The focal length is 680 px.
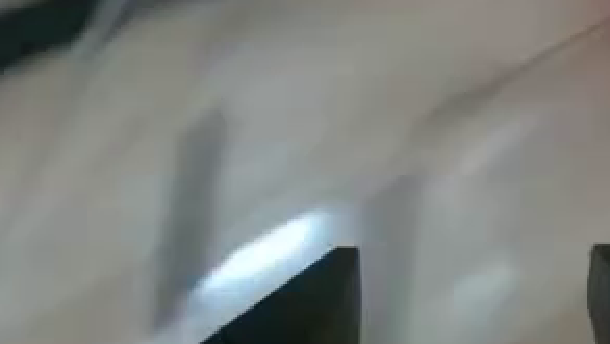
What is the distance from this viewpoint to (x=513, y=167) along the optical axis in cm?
29.8

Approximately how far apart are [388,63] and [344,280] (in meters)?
0.232

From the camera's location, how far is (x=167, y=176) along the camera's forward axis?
0.296m

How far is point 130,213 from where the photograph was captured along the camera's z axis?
0.958 feet

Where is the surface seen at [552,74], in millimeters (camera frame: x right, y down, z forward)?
(120, -47, 311)

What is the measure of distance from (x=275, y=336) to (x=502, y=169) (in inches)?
9.54

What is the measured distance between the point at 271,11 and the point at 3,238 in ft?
0.477

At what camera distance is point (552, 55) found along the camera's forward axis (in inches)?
12.34

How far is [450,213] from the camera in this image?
0.292 metres

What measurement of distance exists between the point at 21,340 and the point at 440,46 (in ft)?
0.696

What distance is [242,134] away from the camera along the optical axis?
0.987 ft

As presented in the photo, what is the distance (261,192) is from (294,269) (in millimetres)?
36

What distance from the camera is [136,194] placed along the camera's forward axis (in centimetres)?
29.4

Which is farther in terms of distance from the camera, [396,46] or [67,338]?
[396,46]

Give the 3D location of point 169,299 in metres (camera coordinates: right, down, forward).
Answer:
(-0.052, 0.050, 0.282)

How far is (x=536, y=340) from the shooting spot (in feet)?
0.910

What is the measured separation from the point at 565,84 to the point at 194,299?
7.63 inches

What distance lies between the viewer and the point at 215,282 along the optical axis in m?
0.284

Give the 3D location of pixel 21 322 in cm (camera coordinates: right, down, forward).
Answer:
(-10.6, 5.7, 28.0)
